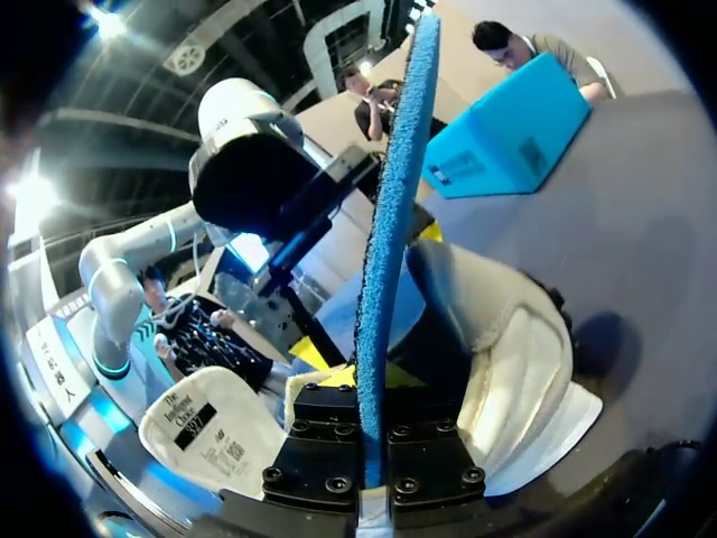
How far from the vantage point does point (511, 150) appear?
0.783 feet

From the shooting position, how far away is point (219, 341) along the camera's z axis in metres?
1.00

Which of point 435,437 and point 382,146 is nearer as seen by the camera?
point 435,437

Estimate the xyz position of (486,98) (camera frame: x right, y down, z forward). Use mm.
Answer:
(145, -230, 215)

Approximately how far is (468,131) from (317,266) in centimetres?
186.7

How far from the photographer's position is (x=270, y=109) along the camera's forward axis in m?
0.16

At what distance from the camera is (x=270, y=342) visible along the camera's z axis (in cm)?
240.0

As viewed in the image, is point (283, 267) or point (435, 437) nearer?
point (435, 437)

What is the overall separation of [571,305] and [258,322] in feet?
8.78

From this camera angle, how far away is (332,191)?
5.65 inches

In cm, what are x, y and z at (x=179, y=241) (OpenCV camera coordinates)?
(-48.6, -8.6, 43.7)

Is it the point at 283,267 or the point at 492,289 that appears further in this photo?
the point at 283,267

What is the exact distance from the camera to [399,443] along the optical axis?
0.06 meters

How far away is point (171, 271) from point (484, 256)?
6.49 m

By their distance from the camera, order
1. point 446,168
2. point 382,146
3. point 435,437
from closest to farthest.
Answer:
point 435,437 → point 446,168 → point 382,146

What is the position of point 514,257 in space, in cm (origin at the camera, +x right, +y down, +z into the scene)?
(14.9, -2.0, 22.0)

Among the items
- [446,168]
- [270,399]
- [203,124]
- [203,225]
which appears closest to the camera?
[203,124]

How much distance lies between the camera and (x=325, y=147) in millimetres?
1655

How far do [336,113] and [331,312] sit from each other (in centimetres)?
178.0

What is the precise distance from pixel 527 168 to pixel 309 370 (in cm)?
55.1

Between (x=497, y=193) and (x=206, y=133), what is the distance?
0.42 metres

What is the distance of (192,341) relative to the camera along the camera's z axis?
3.021 feet

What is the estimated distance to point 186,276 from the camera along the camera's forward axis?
4309 mm
